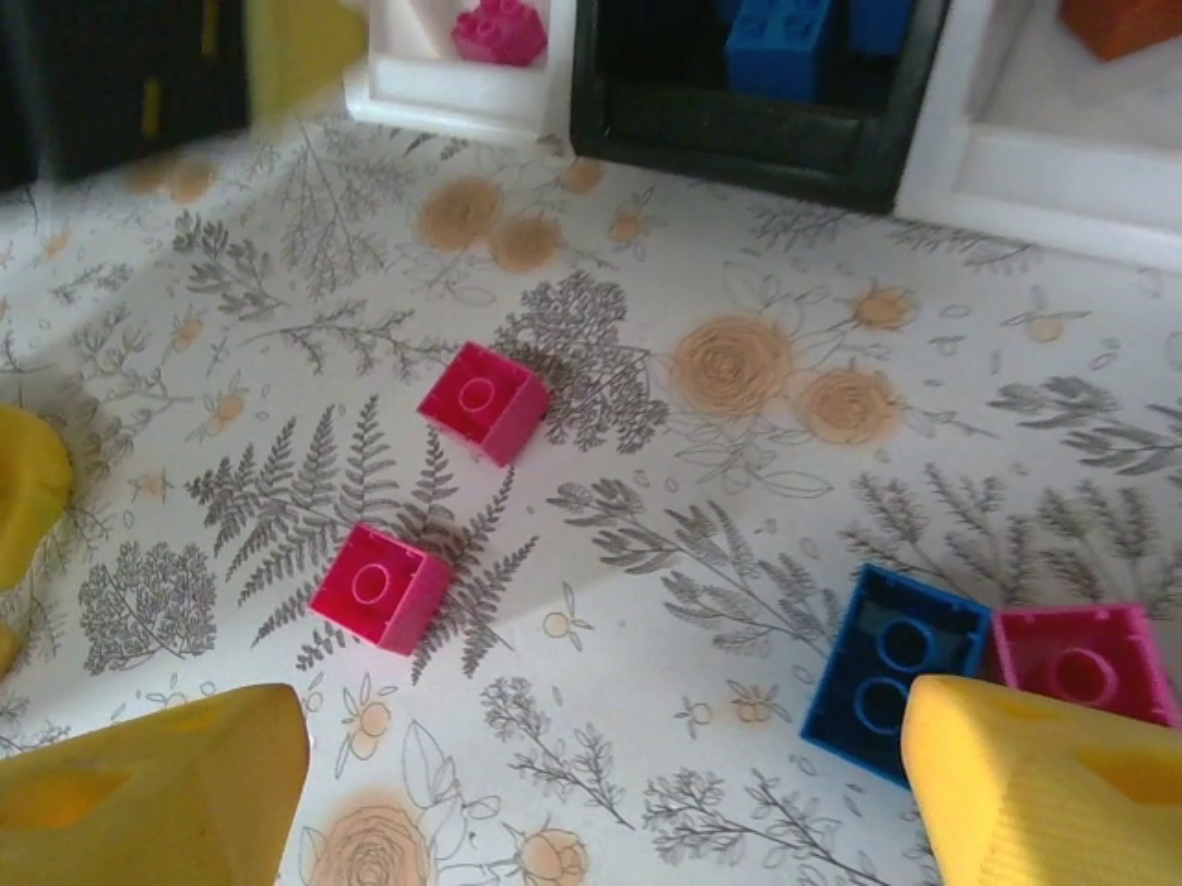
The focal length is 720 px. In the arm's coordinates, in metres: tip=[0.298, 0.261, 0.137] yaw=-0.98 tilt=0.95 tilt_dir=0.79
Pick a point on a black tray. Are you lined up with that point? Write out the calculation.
Black tray: pixel (654, 106)
Where the gripper would land, going straight down: (724, 770)
Error right in the picture ≈ 0.003 m
Error up in the picture ≈ 0.209 m
Picture right, in the arm's axes = (cos(yaw), sin(yaw)) = (cos(-0.98), sin(-0.98)) = (0.557, -0.830)
Picture up, in the arm's axes = (-sin(yaw), cos(yaw)) = (0.830, 0.557)
Move = error right × picture right + error up × picture up = 0.003 × (0.557, -0.830) + 0.209 × (0.830, 0.557) = (0.175, 0.114) m
Target = tip + move = (0.298, 0.261) + (0.175, 0.114) = (0.473, 0.375) m
Distance to move = √(0.175² + 0.114²) = 0.209 m
Lined up (within 0.02 m)? 0.209 ≥ 0.02, so no
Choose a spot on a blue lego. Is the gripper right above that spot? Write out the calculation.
Blue lego: pixel (905, 628)
Where the gripper would land, going straight down: (724, 770)
Error right in the picture ≈ 0.051 m
Error up in the picture ≈ 0.030 m
Picture right, in the arm's axes = (cos(yaw), sin(yaw)) = (cos(-0.98), sin(-0.98)) = (0.557, -0.830)
Picture up, in the arm's axes = (-sin(yaw), cos(yaw)) = (0.830, 0.557)
Move = error right × picture right + error up × picture up = 0.051 × (0.557, -0.830) + 0.030 × (0.830, 0.557) = (0.053, -0.026) m
Target = tip + move = (0.298, 0.261) + (0.053, -0.026) = (0.351, 0.235) m
Distance to move = √(0.053² + (-0.026)²) = 0.059 m
Lined up (within 0.02 m)? 0.059 ≥ 0.02, so no
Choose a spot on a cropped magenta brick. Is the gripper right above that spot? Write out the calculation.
Cropped magenta brick: pixel (383, 589)
Where the gripper would land, going straight down: (724, 770)
Error right in the picture ≈ -0.101 m
Error up in the picture ≈ 0.056 m
Picture right, in the arm's axes = (cos(yaw), sin(yaw)) = (cos(-0.98), sin(-0.98)) = (0.557, -0.830)
Picture up, in the arm's axes = (-sin(yaw), cos(yaw)) = (0.830, 0.557)
Move = error right × picture right + error up × picture up = -0.101 × (0.557, -0.830) + 0.056 × (0.830, 0.557) = (-0.010, 0.115) m
Target = tip + move = (0.298, 0.261) + (-0.010, 0.115) = (0.288, 0.376) m
Distance to move = √((-0.010)² + 0.115²) = 0.115 m
Lined up (within 0.02 m)? 0.115 ≥ 0.02, so no
